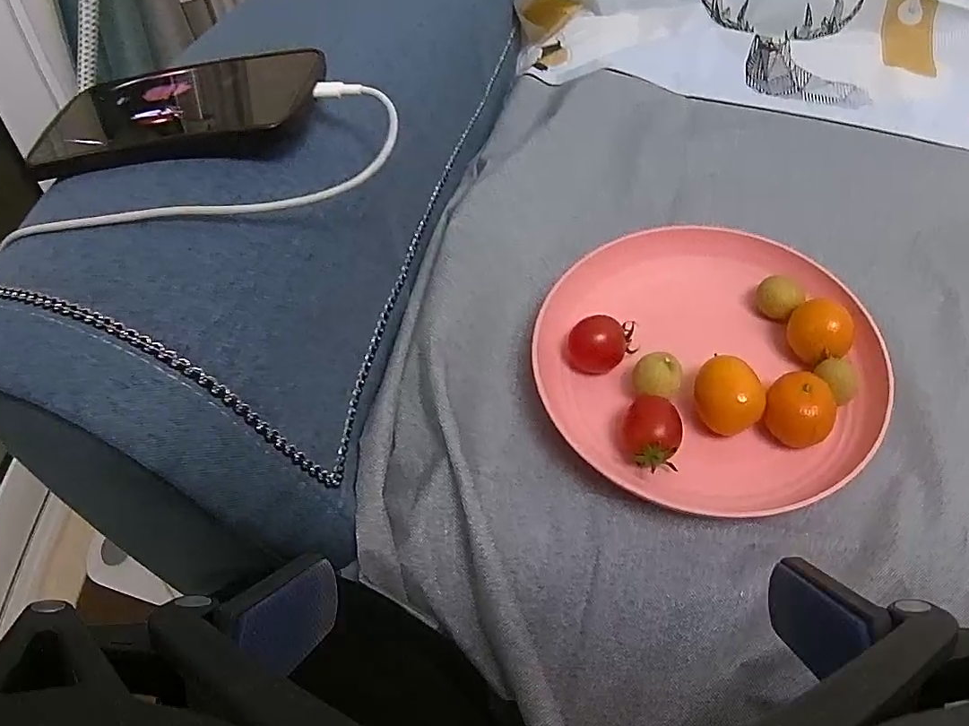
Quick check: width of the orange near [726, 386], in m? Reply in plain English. 0.036 m, roughly.
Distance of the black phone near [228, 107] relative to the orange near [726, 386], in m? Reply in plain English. Best guess: 0.277 m.
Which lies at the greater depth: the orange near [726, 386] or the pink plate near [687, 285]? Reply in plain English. My answer is the pink plate.
